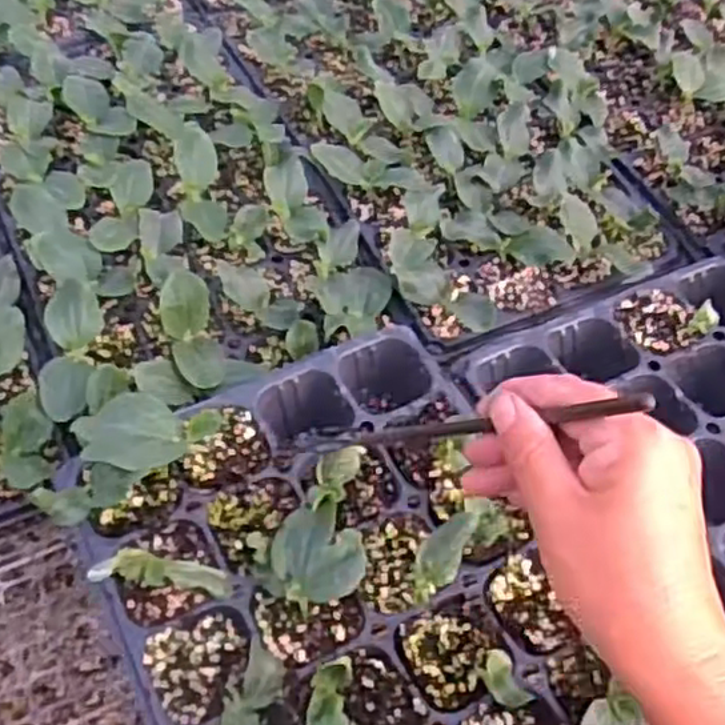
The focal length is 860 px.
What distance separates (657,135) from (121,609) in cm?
59.4

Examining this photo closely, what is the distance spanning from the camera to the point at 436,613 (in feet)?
1.574

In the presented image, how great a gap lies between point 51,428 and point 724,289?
0.490 metres

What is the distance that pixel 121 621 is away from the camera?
0.482 metres

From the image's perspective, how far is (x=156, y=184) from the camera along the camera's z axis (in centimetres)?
72.3

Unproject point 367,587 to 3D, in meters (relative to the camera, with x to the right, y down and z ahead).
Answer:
(0.003, 0.127, 0.490)

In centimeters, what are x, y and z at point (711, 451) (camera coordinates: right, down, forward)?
(22.7, 5.8, 55.5)

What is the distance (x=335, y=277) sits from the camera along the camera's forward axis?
660mm

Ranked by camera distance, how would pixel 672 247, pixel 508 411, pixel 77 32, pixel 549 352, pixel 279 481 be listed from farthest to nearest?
pixel 77 32
pixel 672 247
pixel 549 352
pixel 279 481
pixel 508 411

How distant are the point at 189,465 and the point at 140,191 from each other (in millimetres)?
264

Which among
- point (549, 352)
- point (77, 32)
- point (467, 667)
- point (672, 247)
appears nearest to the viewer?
point (467, 667)

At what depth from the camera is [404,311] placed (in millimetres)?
665

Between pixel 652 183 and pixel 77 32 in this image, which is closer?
pixel 652 183

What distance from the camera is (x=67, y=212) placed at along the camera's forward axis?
675 millimetres

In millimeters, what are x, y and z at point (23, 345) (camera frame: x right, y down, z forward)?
(-233, -12, 604)

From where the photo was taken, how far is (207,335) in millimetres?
646

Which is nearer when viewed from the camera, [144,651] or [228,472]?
[144,651]

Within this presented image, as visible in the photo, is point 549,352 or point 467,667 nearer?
point 467,667

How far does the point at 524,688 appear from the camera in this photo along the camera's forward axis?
0.456 m

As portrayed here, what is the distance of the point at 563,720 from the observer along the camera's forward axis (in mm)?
446

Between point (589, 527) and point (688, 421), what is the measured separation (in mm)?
308

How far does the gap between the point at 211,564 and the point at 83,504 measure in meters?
0.081

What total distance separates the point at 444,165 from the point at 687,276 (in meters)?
0.220
